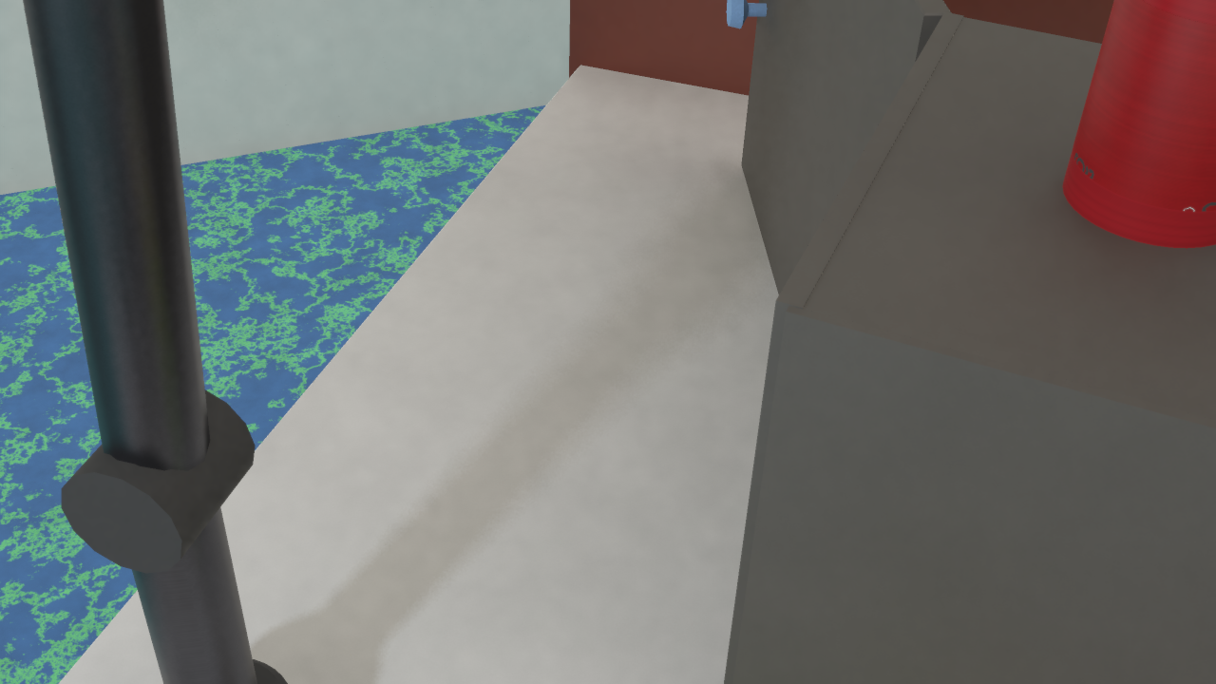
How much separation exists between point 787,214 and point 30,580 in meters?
1.292

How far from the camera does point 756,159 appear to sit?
3.379 ft

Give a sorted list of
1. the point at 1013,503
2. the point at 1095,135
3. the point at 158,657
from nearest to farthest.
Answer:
the point at 1013,503
the point at 1095,135
the point at 158,657

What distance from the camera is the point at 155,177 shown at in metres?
0.419

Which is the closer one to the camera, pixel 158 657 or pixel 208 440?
pixel 208 440

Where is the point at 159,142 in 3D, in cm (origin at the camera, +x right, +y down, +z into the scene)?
(-14.3, -6.3, 41.4)

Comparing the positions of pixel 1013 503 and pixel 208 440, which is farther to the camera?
pixel 208 440

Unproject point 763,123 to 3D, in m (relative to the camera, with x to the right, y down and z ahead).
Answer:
(0.120, -0.168, 1.001)

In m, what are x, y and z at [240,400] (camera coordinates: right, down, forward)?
(-0.580, 0.092, 2.055)

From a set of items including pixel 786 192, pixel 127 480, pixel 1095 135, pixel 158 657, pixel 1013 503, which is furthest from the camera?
pixel 786 192

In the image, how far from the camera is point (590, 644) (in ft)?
2.274

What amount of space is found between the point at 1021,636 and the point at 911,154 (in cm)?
18.2

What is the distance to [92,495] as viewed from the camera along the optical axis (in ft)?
1.617

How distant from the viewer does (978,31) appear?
591mm

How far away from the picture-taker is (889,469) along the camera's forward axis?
1.419 ft

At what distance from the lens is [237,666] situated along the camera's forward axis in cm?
57.7

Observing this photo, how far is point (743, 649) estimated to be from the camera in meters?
0.513

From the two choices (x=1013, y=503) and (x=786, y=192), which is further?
(x=786, y=192)

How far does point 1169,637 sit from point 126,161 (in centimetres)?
36.8

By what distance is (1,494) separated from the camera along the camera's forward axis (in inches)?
73.75

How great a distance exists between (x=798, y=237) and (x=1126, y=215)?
43.4 centimetres

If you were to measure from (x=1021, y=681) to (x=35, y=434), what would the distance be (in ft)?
5.986

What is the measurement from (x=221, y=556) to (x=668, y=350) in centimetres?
42.0
